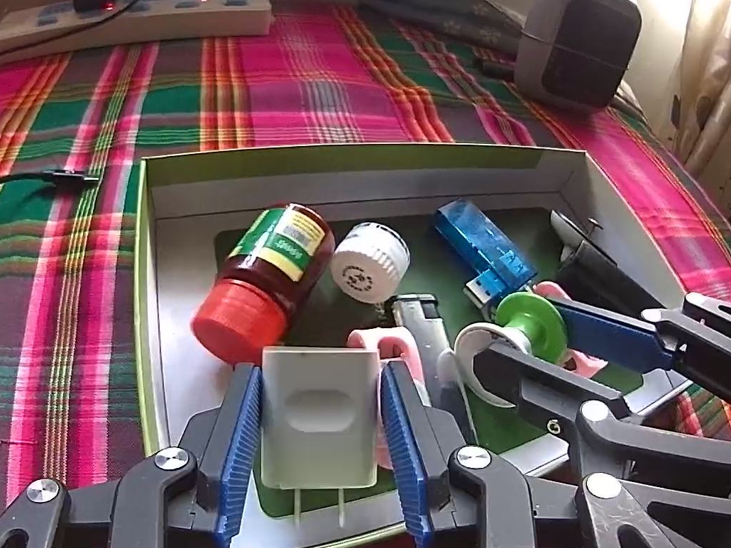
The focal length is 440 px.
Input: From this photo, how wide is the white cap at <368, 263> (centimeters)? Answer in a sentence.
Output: The white cap at <368, 263> measures 2.7 cm across.
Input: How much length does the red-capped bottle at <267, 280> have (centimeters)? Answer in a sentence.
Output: Based on the photo, the length of the red-capped bottle at <267, 280> is estimated at 6.1 cm.
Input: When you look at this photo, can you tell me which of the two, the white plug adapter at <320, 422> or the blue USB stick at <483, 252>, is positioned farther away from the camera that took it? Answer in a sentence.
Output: Seen from the camera, of the white plug adapter at <320, 422> and the blue USB stick at <483, 252> the further one is the blue USB stick.
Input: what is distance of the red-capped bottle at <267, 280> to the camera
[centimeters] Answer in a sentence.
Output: From where the picture was taken, the red-capped bottle at <267, 280> is about 13.7 cm away.
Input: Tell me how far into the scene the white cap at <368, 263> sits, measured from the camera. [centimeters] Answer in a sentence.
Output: The white cap at <368, 263> is at a depth of 15.7 cm.
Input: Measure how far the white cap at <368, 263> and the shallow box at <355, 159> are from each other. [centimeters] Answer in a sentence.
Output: The estimated distance from the shallow box at <355, 159> to the white cap at <368, 263> is 5.5 cm.
